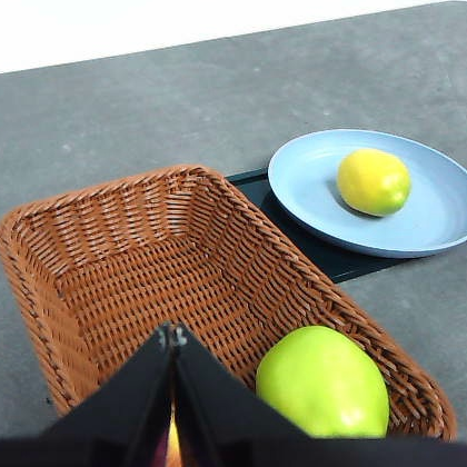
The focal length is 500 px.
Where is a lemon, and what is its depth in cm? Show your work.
Location: (371, 176)
Opposite edges: (338, 169), (408, 194)
Size in pixels = √((408 − 338)² + (194 − 169)²) = 74 px
True size ≈ 6.6 cm
Distance = focal length × true size / size in pixels = 500 × 6.6 / 74 = 44.6 cm
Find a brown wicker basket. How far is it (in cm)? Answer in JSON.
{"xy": [108, 260], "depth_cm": 42.4}
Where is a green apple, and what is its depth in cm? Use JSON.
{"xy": [315, 377], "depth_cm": 26.4}
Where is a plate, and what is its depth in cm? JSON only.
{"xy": [444, 212], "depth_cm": 48.5}
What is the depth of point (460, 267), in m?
0.45
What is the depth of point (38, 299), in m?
0.33
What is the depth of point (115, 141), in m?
0.59
